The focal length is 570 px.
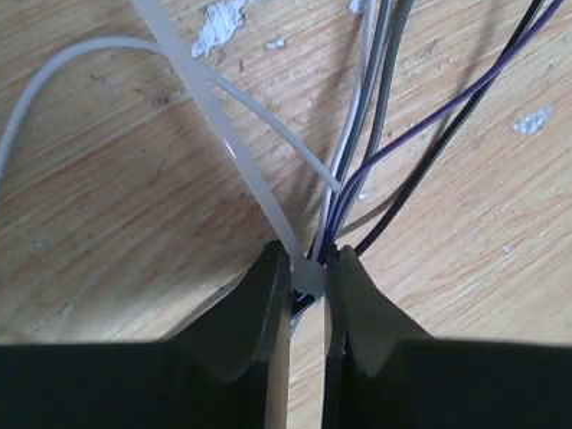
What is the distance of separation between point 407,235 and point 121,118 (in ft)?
0.327

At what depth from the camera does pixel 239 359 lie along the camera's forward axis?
0.075 meters

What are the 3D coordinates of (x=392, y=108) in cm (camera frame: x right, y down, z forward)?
(2.9, -2.9, 15.2)

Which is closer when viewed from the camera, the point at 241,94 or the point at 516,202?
the point at 241,94

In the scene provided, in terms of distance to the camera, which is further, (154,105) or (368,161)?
(368,161)

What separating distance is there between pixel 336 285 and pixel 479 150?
9.1cm

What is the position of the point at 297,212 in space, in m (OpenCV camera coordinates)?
(0.003, -0.001, 0.153)

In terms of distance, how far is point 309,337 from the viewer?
0.180 m

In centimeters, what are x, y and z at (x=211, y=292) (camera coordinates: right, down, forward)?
(-2.0, 2.1, 15.3)

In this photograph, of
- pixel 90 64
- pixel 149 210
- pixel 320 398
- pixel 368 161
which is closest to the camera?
pixel 90 64

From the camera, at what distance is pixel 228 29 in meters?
0.120

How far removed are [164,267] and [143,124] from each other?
3.8 cm

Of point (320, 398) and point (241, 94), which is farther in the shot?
point (320, 398)

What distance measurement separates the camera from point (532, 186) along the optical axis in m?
0.202

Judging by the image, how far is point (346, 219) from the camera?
0.164m

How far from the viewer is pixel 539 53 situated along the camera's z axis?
0.170m

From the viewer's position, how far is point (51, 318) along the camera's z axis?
0.133 metres

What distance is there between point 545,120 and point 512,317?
0.094m

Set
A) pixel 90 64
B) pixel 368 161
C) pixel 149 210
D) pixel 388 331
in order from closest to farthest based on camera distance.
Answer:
pixel 388 331
pixel 90 64
pixel 149 210
pixel 368 161

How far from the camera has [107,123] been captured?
0.384 feet

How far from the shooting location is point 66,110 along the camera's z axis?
0.112 metres

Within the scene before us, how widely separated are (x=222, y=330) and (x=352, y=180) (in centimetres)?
7.5

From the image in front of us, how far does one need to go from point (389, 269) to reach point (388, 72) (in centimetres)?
7.0
